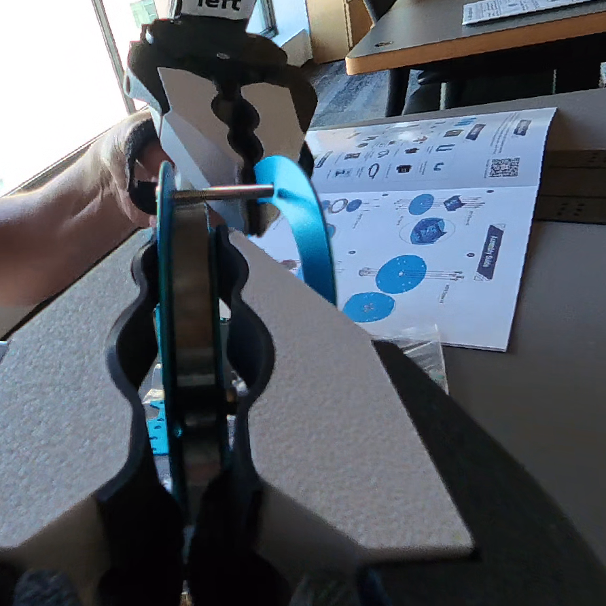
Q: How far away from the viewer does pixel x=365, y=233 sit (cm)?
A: 46.8 cm
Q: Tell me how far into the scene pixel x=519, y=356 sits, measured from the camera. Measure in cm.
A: 32.3 cm
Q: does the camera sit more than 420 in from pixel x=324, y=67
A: no
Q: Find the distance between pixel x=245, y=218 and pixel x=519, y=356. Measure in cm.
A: 19.6 cm
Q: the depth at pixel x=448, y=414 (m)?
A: 0.087 m
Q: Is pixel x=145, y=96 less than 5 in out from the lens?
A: no
